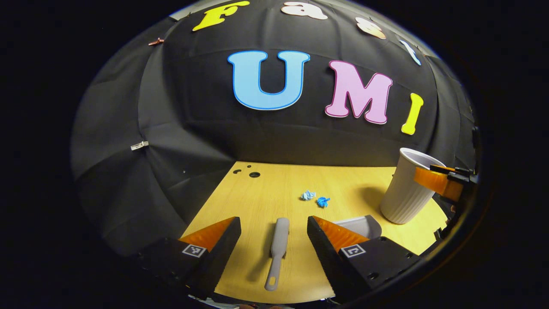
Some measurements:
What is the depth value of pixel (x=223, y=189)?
Around 50.0 cm

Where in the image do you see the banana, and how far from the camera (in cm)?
I can't tell, because I don't see any banana.

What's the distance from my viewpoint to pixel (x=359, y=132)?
Around 56.5 cm

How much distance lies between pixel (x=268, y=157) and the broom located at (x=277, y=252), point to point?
Around 50.4 cm

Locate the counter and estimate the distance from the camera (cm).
(x=265, y=193), 49.9 cm

